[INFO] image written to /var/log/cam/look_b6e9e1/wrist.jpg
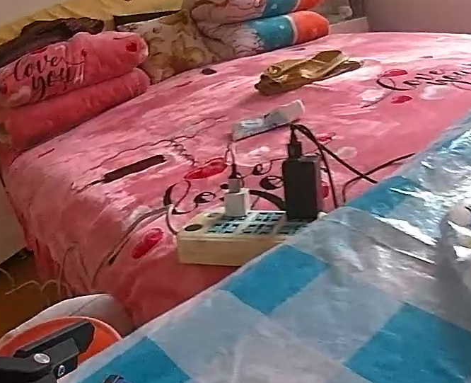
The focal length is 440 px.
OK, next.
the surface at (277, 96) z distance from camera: 1.136 m
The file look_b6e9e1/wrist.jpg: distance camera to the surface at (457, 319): 0.199 m
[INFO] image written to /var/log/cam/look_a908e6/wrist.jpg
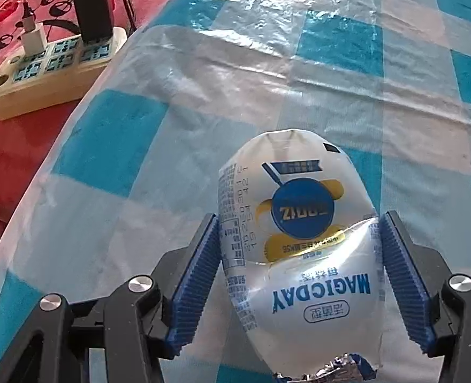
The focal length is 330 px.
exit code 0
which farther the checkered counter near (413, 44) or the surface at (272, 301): the checkered counter near (413, 44)
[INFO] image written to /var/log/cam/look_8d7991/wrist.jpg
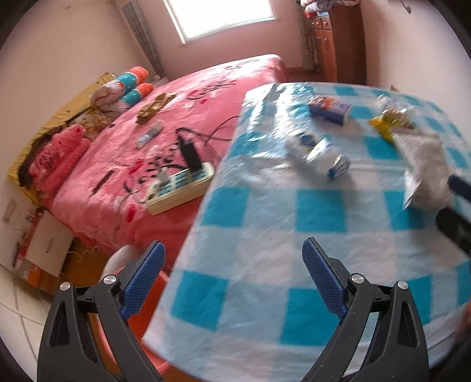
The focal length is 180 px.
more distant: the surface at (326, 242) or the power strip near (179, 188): the power strip near (179, 188)
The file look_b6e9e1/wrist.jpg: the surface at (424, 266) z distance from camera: 0.242 m
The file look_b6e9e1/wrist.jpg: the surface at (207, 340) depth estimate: 0.234 m
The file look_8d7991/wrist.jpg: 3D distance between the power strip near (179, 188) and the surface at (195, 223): 0.168 m
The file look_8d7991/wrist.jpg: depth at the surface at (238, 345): 0.116 m
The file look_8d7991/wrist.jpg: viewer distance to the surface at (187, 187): 0.371 m
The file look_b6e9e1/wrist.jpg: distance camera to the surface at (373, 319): 0.217 m
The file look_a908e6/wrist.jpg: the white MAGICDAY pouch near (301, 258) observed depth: 0.106 m
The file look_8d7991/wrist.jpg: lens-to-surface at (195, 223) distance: 0.227 m
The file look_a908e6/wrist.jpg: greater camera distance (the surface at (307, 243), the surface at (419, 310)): the surface at (307, 243)
